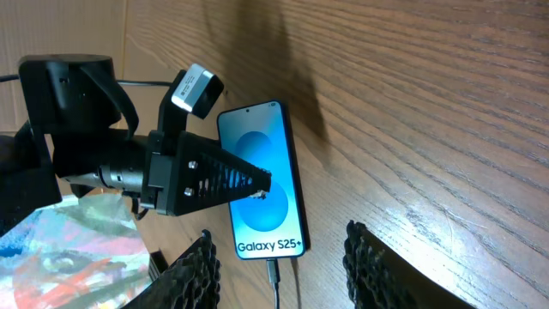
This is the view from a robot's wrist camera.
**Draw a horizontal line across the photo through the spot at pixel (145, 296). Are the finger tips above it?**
yes

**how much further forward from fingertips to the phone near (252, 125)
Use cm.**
20.4

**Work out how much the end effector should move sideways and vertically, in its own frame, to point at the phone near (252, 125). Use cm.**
2.1 left / 2.3 down

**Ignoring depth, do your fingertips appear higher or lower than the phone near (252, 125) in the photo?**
lower

